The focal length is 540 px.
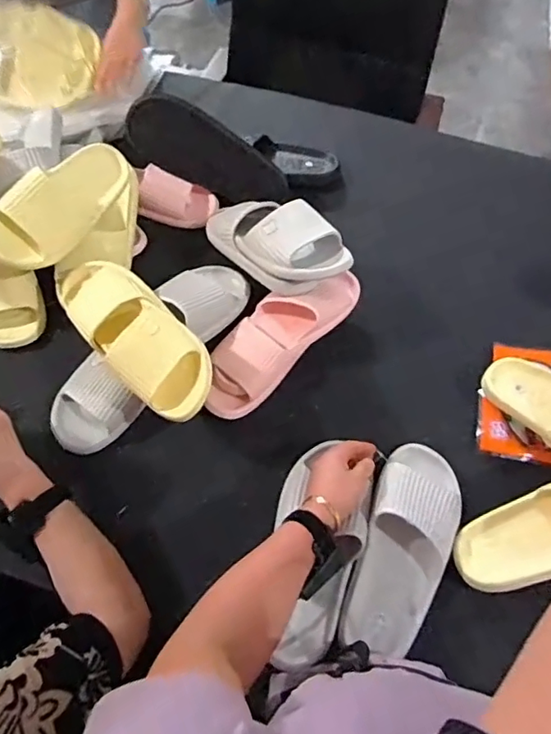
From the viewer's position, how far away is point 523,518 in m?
0.658

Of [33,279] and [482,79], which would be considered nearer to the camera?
[33,279]

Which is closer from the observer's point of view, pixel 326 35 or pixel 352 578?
pixel 352 578

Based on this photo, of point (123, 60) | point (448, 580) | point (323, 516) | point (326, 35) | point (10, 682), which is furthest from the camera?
point (326, 35)

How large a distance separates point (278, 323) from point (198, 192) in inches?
12.65

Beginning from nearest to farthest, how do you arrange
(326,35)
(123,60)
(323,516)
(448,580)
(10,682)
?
(10,682)
(323,516)
(448,580)
(123,60)
(326,35)

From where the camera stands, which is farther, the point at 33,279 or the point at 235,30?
the point at 235,30

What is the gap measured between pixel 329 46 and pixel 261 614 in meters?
1.290

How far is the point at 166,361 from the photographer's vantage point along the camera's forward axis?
2.158ft

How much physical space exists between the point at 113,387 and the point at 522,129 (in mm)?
2208

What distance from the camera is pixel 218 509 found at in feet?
2.498

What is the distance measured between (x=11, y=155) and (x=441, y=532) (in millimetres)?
770

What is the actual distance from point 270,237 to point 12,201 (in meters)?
0.343

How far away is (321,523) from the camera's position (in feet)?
1.911

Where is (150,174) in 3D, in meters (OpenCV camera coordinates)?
(-0.213, -0.330, 0.916)

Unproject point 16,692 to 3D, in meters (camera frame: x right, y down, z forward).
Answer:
(-0.228, 0.287, 0.473)

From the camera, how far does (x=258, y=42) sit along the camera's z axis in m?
1.323

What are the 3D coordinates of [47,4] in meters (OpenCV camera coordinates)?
(-0.448, -0.714, 1.056)

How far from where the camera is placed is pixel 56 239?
0.742 meters

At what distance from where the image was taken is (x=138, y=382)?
0.648 metres

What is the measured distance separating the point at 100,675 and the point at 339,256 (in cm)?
57.2

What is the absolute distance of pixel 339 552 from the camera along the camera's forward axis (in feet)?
2.172

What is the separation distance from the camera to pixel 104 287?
73.0 cm
